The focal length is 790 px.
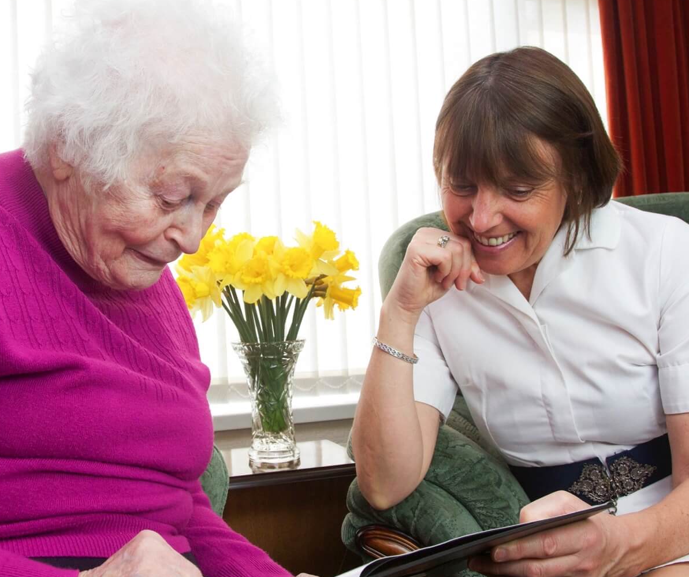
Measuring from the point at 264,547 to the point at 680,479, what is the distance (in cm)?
108

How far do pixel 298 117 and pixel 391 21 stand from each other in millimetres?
470

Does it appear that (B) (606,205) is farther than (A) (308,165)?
No

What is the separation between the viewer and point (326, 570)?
209cm

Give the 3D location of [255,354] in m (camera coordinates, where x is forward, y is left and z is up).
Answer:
(1.79, 0.20, -0.15)

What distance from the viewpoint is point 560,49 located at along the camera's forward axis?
2.88m

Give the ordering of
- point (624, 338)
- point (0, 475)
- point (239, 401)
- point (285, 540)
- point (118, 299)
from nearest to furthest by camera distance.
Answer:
1. point (0, 475)
2. point (118, 299)
3. point (624, 338)
4. point (285, 540)
5. point (239, 401)

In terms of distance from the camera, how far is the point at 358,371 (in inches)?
100

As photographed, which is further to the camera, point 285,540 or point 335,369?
point 335,369

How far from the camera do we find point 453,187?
134 cm

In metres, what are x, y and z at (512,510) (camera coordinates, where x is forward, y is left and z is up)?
(1.39, -0.30, -0.39)

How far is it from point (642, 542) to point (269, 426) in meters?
0.97

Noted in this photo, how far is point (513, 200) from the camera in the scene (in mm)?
1284

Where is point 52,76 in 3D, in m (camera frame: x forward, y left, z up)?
(0.94, 0.35, 0.25)

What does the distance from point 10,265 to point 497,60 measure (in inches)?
33.5

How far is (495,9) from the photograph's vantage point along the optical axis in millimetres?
2789

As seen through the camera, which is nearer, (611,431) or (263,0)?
(611,431)

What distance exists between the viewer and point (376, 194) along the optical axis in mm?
2606

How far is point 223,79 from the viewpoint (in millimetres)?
967

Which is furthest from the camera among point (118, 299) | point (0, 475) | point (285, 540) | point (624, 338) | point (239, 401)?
point (239, 401)

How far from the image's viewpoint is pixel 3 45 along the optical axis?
7.33ft

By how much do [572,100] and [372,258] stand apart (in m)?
1.34

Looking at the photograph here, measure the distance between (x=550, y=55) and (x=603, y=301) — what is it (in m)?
0.42
